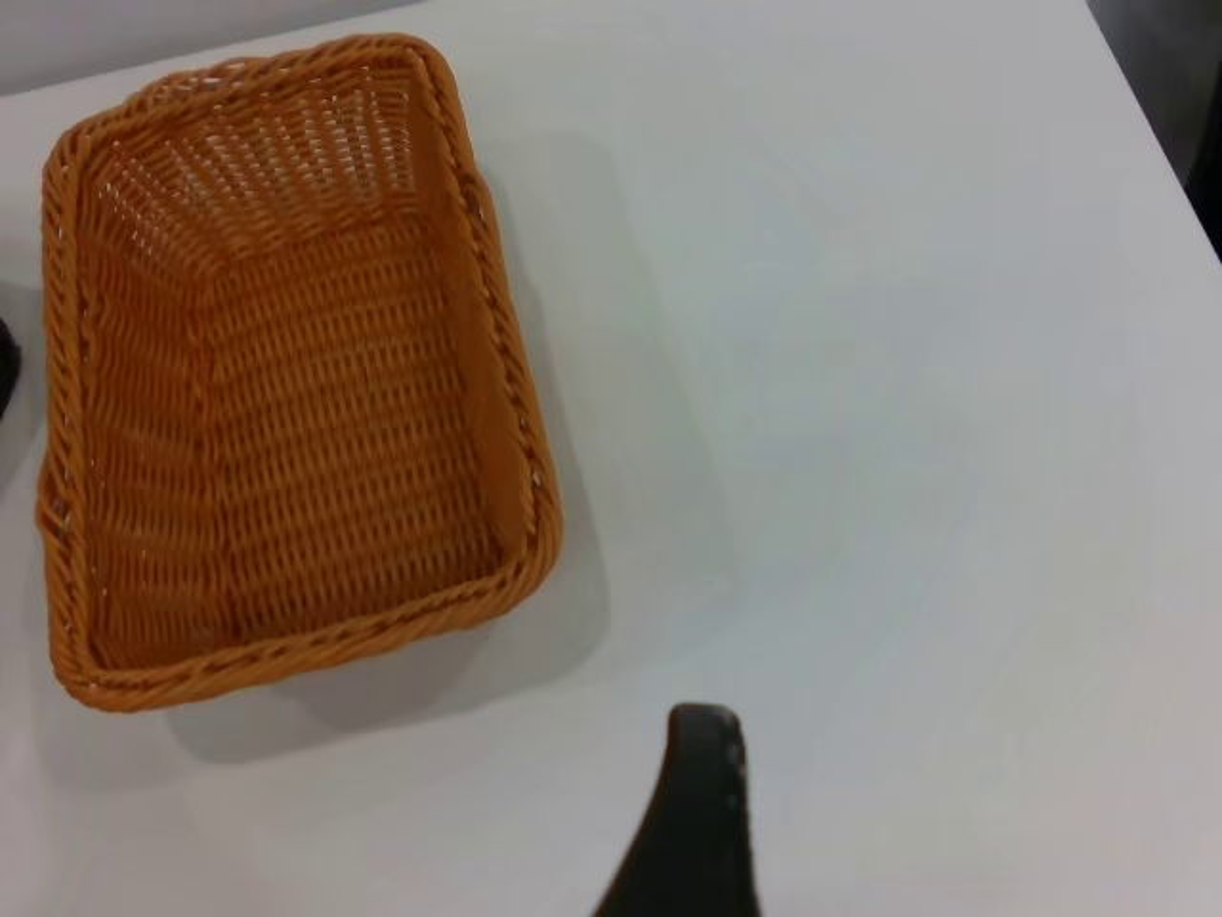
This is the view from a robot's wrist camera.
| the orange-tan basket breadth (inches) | 7.4 |
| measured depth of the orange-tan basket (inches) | 20.7 |
